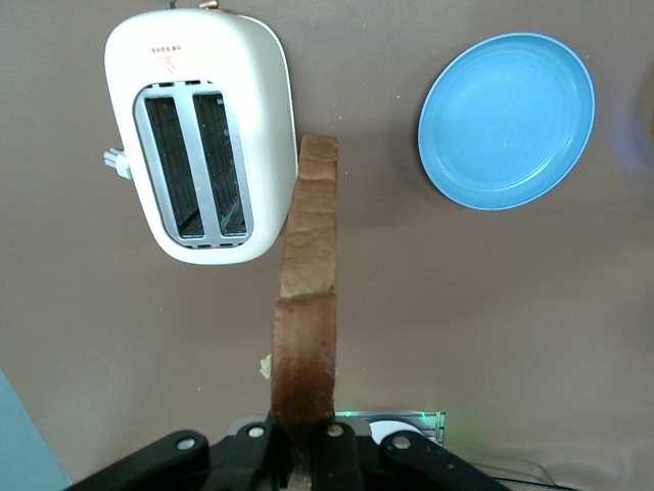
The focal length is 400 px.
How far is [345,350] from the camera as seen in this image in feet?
2.12

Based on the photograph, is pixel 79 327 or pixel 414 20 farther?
pixel 79 327

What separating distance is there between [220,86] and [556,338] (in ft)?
1.96

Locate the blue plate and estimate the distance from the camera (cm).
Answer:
(505, 121), 47.1 cm

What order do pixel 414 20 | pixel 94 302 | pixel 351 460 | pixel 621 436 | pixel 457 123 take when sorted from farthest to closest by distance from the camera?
pixel 621 436 > pixel 94 302 > pixel 457 123 > pixel 414 20 > pixel 351 460

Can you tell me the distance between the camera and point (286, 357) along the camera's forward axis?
12.0 cm

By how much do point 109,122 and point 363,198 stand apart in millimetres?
337

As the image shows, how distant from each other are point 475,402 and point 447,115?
0.49 metres

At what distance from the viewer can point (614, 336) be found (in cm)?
60.9

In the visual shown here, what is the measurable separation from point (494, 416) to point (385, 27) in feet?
2.12

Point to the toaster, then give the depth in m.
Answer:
[200,138], 0.343 m

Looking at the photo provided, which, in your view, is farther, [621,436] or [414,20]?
[621,436]

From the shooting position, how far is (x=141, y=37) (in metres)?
0.30

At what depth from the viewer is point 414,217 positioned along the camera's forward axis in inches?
21.10

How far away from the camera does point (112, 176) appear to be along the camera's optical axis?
0.53m

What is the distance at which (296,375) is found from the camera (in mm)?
120

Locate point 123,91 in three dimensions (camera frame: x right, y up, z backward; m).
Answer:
(-0.170, 0.130, -0.322)

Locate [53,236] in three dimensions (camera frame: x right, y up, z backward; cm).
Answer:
(-40.4, 1.9, -57.3)

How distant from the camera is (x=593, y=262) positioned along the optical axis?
1.817 ft
